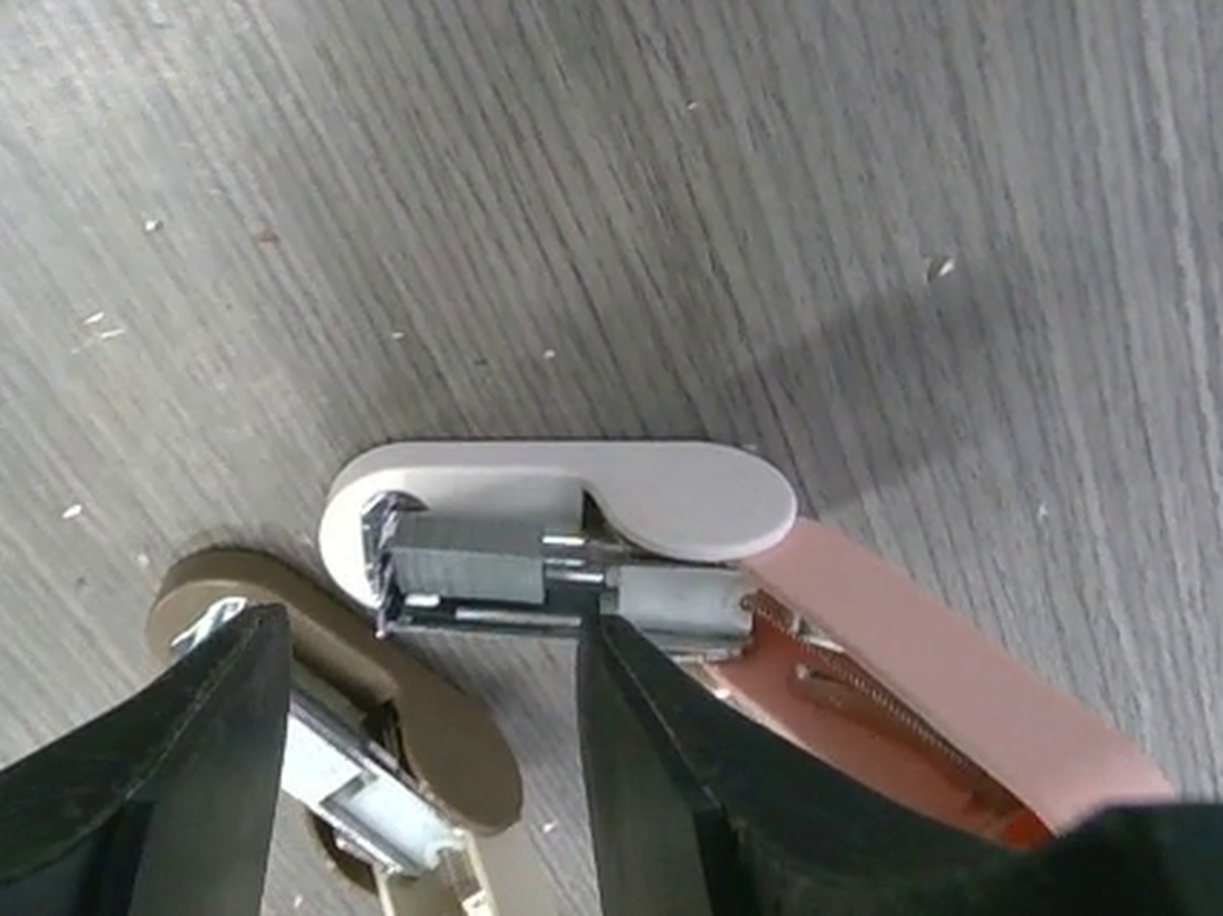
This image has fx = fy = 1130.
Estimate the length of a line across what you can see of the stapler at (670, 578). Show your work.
Physical size ≈ 10.1 cm
Edge pixels: (347, 470), (1111, 727)
Apparent size = √((1111 − 347)² + (727 − 470)²) = 806 px
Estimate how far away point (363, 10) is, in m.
0.132
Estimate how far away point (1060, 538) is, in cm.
17.0
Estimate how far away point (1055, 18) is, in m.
0.129
